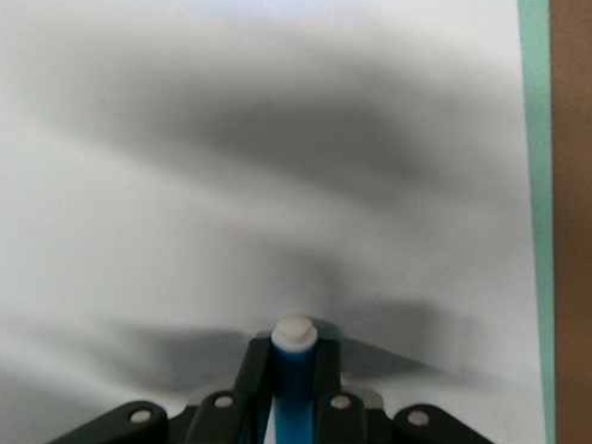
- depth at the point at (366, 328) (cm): 16.0
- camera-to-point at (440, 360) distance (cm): 16.2
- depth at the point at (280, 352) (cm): 14.9
